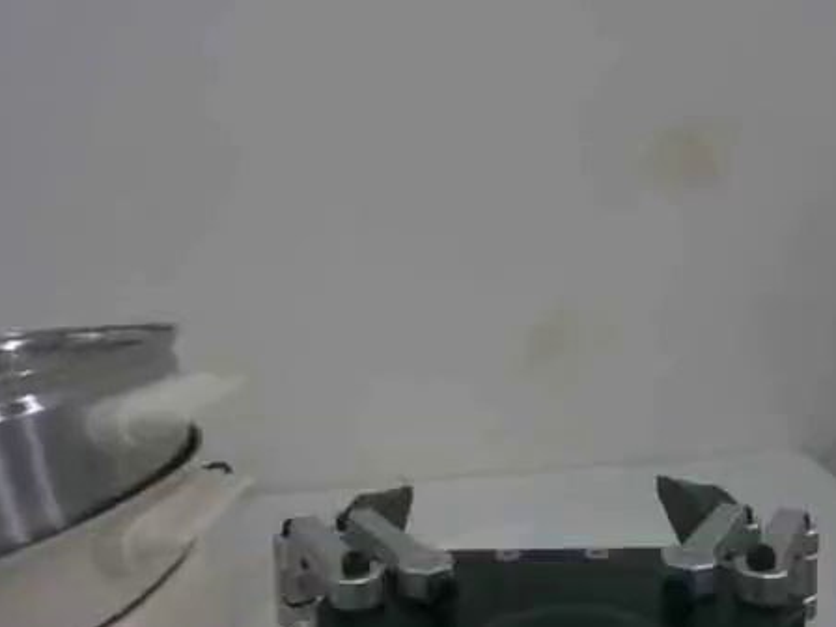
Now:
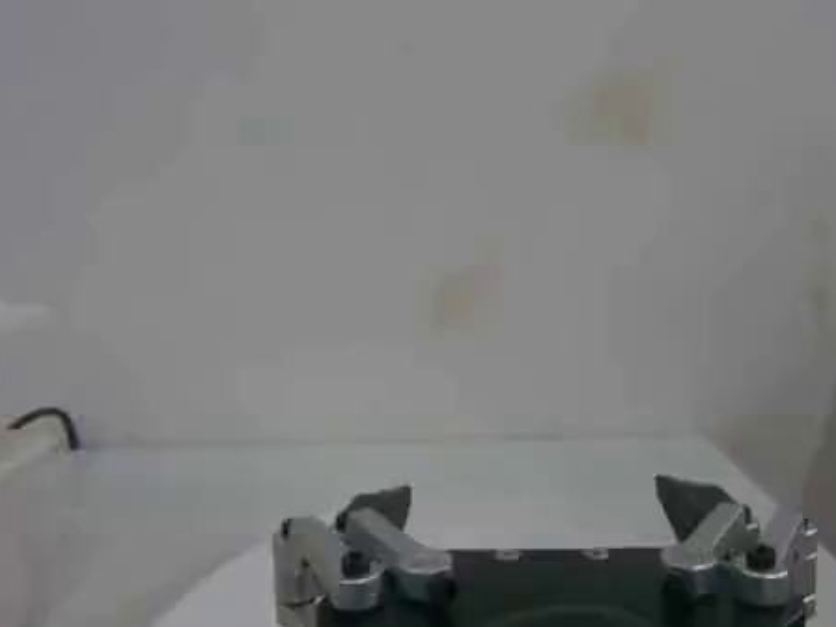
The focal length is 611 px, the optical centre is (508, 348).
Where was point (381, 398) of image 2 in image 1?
[487, 440]
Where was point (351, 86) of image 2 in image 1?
[442, 171]
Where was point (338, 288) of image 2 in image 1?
[443, 345]
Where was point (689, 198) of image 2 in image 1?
[757, 231]
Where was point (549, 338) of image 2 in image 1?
[637, 373]
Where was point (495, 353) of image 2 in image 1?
[587, 391]
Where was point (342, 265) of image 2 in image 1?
[445, 325]
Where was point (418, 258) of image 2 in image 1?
[511, 312]
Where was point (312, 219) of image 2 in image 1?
[417, 287]
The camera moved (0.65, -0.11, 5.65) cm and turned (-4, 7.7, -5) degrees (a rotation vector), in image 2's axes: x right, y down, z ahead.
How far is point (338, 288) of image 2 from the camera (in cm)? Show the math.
Match in image 1: (443, 345)
Lens distortion: small
Without the rotation = (443, 345) rotated by (4, -7.7, 5) degrees = (360, 292)
Shift in x = 360 - 338 = 22 px
Pixels from centre = 360 - 508 = -148 px
Depth = (focal length * move right - pixels from centre * move ahead) / shift = (611 * 0.65 - (-148) * 5.65) / 22 = (397.15 - (-836.2)) / 22 = 1233.35 / 22 = 56.1 cm
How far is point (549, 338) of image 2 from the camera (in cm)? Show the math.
Match in image 1: (637, 373)
Lens distortion: small
Without the rotation = (637, 373) rotated by (4, -7.7, 5) degrees = (552, 338)
Shift in x = 552 - 549 = 3 px, too small to triangulate
Depth ~ 59.3 cm
